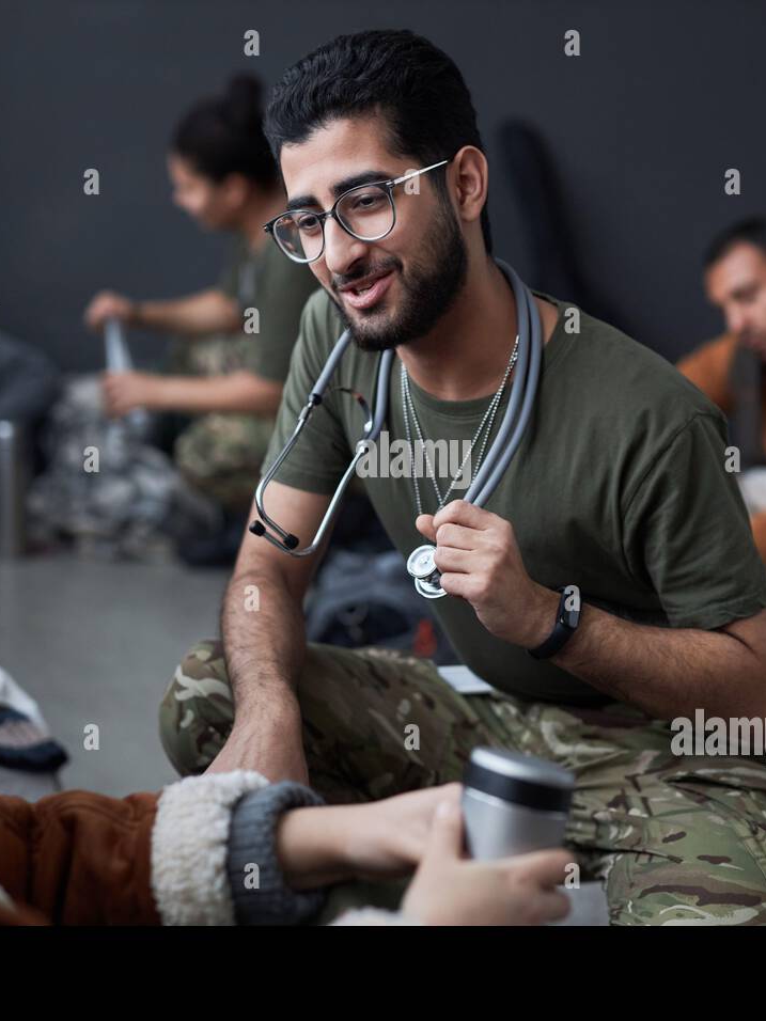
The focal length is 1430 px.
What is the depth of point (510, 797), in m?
1.03
